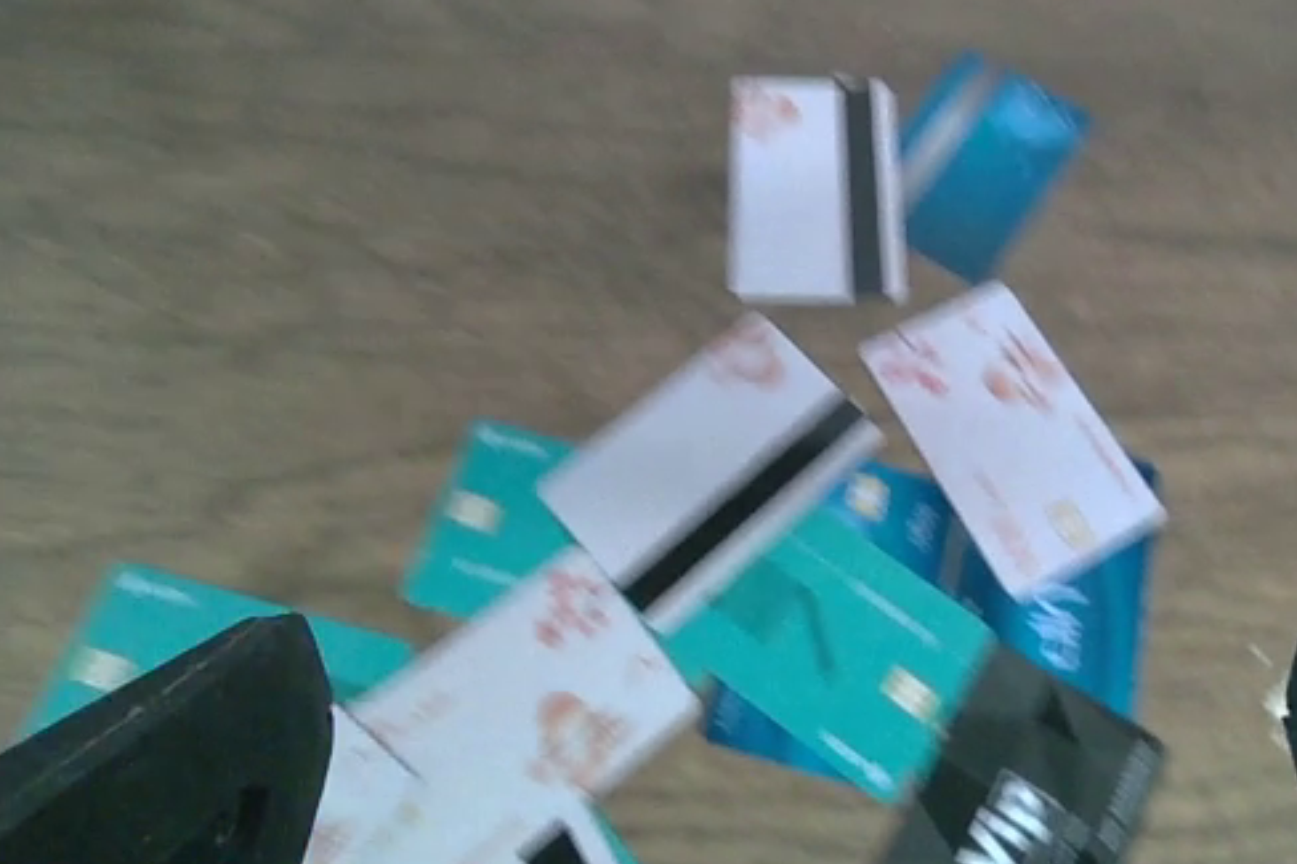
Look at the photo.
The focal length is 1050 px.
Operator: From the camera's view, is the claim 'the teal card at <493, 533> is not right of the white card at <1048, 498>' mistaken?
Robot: no
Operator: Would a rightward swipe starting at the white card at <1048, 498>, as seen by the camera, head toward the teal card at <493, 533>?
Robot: no
